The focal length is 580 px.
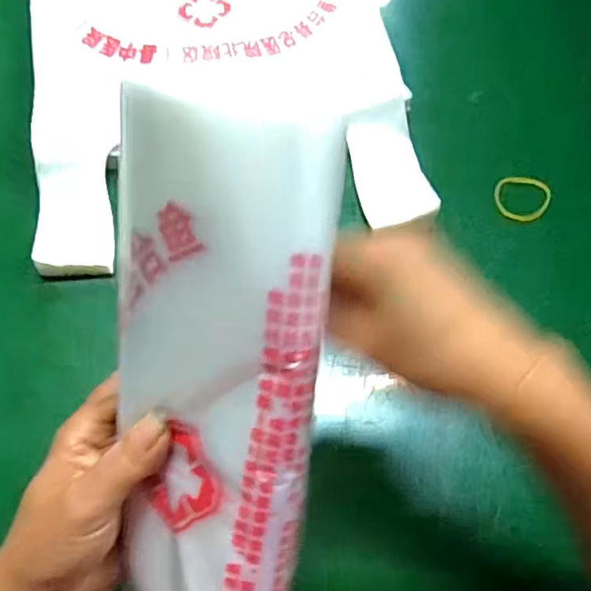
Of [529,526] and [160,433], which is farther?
[529,526]

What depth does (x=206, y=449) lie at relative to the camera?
23.9 centimetres

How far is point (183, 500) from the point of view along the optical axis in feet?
0.803

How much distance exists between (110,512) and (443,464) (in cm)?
23.3

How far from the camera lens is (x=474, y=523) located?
0.366m

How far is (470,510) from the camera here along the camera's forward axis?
1.215 feet

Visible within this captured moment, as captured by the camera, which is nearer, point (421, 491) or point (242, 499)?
point (242, 499)

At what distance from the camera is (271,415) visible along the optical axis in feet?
0.725

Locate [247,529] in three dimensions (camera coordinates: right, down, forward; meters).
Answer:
(-0.020, 0.099, 0.229)

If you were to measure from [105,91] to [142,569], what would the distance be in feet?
1.292

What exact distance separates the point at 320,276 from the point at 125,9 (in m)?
0.435

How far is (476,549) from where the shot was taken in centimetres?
36.2

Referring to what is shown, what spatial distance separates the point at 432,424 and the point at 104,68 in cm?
39.7

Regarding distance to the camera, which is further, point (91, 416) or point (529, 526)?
point (529, 526)

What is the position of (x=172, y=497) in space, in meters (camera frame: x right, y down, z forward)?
(-0.055, 0.092, 0.249)

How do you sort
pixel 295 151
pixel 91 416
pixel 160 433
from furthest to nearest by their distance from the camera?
pixel 91 416 → pixel 160 433 → pixel 295 151

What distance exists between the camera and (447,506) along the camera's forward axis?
14.70 inches

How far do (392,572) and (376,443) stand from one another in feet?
0.298

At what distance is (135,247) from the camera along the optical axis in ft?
0.741

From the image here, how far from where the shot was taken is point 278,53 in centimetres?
53.7

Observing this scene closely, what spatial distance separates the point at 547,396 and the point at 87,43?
485 millimetres

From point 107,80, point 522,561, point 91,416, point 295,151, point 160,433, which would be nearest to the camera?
point 295,151

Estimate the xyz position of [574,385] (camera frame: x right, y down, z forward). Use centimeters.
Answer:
(11.7, 3.9, 23.2)
